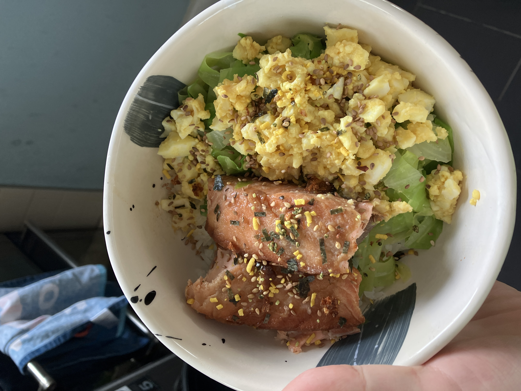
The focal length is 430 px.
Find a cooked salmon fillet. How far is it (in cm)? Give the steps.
Position in the image: (275, 297)
Opposite edges: (186, 286), (358, 307)
Size in pixels = sqrt((358 - 186)^2 + (307 - 286)^2) = 173 px
True size ≈ 7.0 cm
Depth = focal length * true size / size in pixels = 430 * 7.0 / 173 = 17.4 cm
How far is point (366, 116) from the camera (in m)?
0.158
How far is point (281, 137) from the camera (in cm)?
16.1
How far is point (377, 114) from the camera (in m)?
0.155
